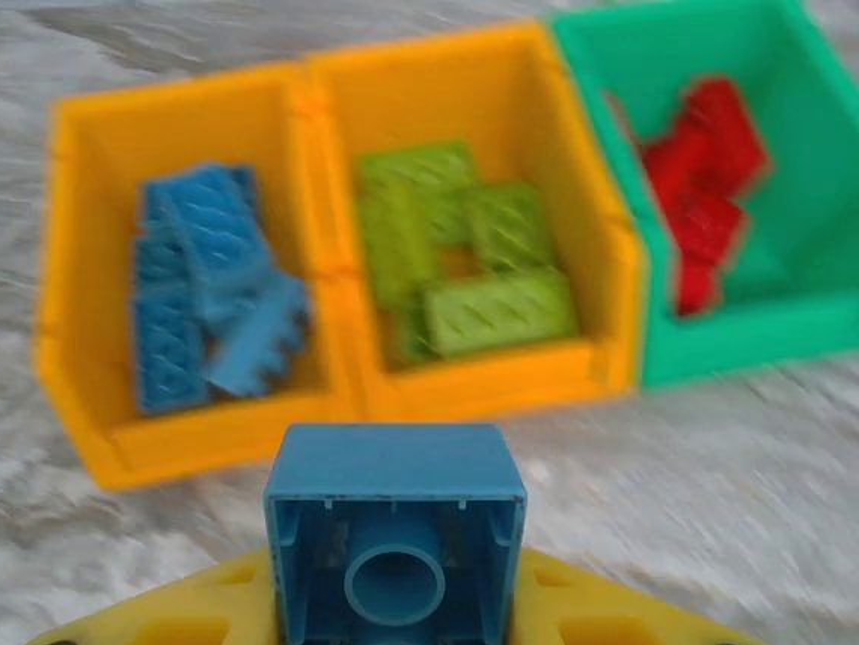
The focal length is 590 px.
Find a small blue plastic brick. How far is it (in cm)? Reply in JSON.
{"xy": [395, 520], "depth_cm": 7.8}
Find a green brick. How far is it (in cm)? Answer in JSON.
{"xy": [486, 312], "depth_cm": 27.4}
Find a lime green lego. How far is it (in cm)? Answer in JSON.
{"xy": [508, 222], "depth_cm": 29.9}
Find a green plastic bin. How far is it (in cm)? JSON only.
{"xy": [790, 305], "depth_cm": 25.7}
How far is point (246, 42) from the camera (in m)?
0.402
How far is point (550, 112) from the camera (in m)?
0.274
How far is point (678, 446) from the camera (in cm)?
28.2
